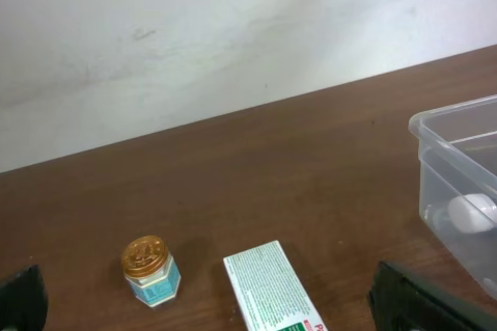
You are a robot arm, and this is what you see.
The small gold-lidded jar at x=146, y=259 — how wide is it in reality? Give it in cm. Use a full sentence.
For the small gold-lidded jar at x=146, y=259, the width is 4.0 centimeters.
